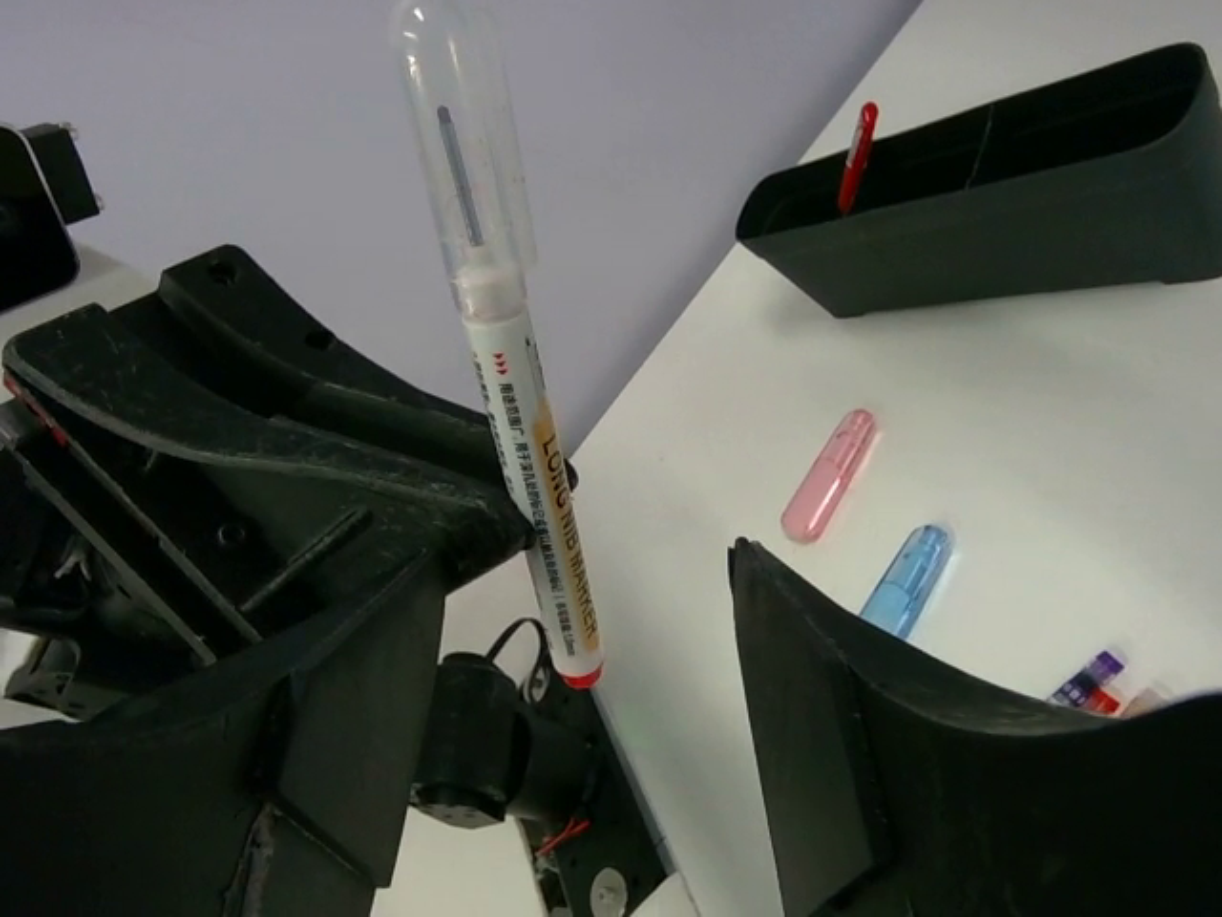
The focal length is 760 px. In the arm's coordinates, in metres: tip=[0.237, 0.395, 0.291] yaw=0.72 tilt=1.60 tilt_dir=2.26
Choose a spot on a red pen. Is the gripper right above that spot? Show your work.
Red pen: pixel (860, 153)
Where the gripper would land: (588, 561)
Error right in the image: about 0.055 m
Error up in the image: about 0.298 m
Image right, in the arm's axes = (cos(yaw), sin(yaw)) = (cos(0.72), sin(0.72)) = (0.752, 0.659)
Image up, in the arm's axes = (-sin(yaw), cos(yaw)) = (-0.659, 0.752)
Move = error right * image right + error up * image up = 0.055 * (0.752, 0.659) + 0.298 * (-0.659, 0.752) = (-0.155, 0.260) m
New position = tip + move = (0.237, 0.395) + (-0.155, 0.260) = (0.082, 0.655) m
Length of the move = sqrt((-0.155)^2 + 0.260^2) = 0.303 m
Lined up (within 0.02 m)? 0.303 >= 0.02, so no
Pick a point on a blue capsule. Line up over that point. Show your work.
Blue capsule: pixel (905, 579)
Where the gripper would land: (588, 561)
Error right in the image: about -0.033 m (measured in the arm's xy plane; from this camera angle, the point appears right of the landing spot)
Error up in the image: about 0.123 m (measured in the arm's xy plane; from this camera angle, the point appears below the landing spot)
Image right, in the arm's axes = (cos(yaw), sin(yaw)) = (cos(0.72), sin(0.72)) = (0.752, 0.659)
Image up, in the arm's axes = (-sin(yaw), cos(yaw)) = (-0.659, 0.752)
Move = error right * image right + error up * image up = -0.033 * (0.752, 0.659) + 0.123 * (-0.659, 0.752) = (-0.106, 0.071) m
New position = tip + move = (0.237, 0.395) + (-0.106, 0.071) = (0.131, 0.466) m
Length of the move = sqrt((-0.106)^2 + 0.071^2) = 0.128 m
Lined up to begin with (within 0.02 m)? 0.128 >= 0.02, so no
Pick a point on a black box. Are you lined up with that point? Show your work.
Black box: pixel (993, 211)
Where the gripper would land: (588, 561)
Error right in the image: about 0.090 m
Error up in the image: about 0.223 m
Image right, in the arm's axes = (cos(yaw), sin(yaw)) = (cos(0.72), sin(0.72)) = (0.752, 0.659)
Image up, in the arm's axes = (-sin(yaw), cos(yaw)) = (-0.659, 0.752)
Move = error right * image right + error up * image up = 0.090 * (0.752, 0.659) + 0.223 * (-0.659, 0.752) = (-0.079, 0.227) m
New position = tip + move = (0.237, 0.395) + (-0.079, 0.227) = (0.158, 0.622) m
Length of the move = sqrt((-0.079)^2 + 0.227^2) = 0.240 m
Lined up (within 0.02 m)? 0.240 >= 0.02, so no
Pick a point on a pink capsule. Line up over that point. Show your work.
Pink capsule: pixel (829, 474)
Where the gripper would land: (588, 561)
Error right in the image: about -0.056 m (measured in the arm's xy plane; from this camera angle, the point appears right of the landing spot)
Error up in the image: about 0.207 m
Image right, in the arm's axes = (cos(yaw), sin(yaw)) = (cos(0.72), sin(0.72)) = (0.752, 0.659)
Image up, in the arm's axes = (-sin(yaw), cos(yaw)) = (-0.659, 0.752)
Move = error right * image right + error up * image up = -0.056 * (0.752, 0.659) + 0.207 * (-0.659, 0.752) = (-0.179, 0.119) m
New position = tip + move = (0.237, 0.395) + (-0.179, 0.119) = (0.058, 0.514) m
Length of the move = sqrt((-0.179)^2 + 0.119^2) = 0.215 m
Lined up to begin with (within 0.02 m)? 0.215 >= 0.02, so no
